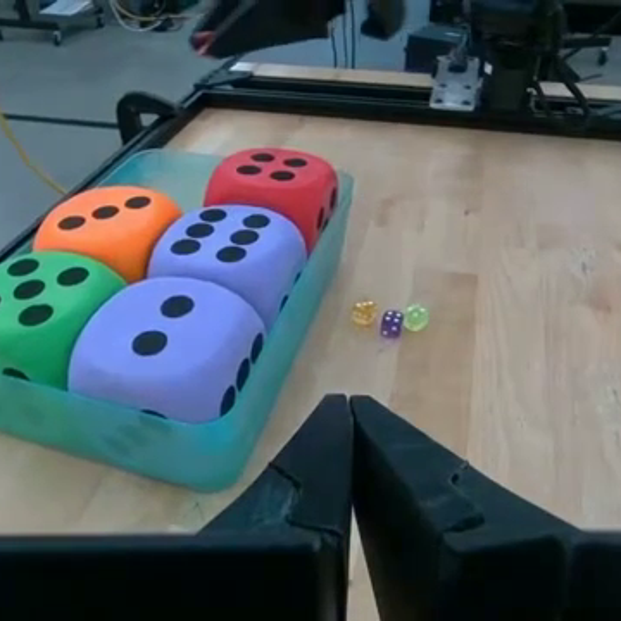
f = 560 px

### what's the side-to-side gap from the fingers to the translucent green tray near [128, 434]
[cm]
Left by 9.1 cm

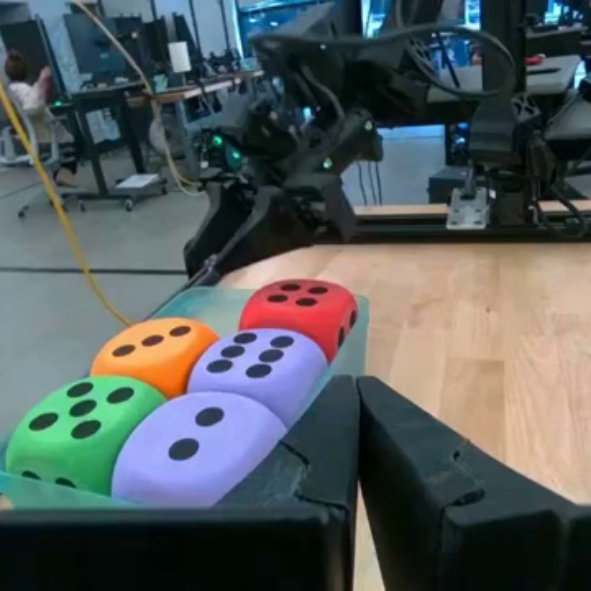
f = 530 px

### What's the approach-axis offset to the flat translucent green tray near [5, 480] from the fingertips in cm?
~15.6 cm

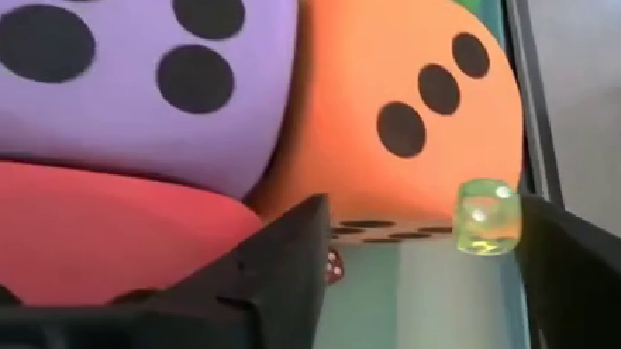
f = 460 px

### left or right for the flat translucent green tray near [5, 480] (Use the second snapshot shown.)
Left

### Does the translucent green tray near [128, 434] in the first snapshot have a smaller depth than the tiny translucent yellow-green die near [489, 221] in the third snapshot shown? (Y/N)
N

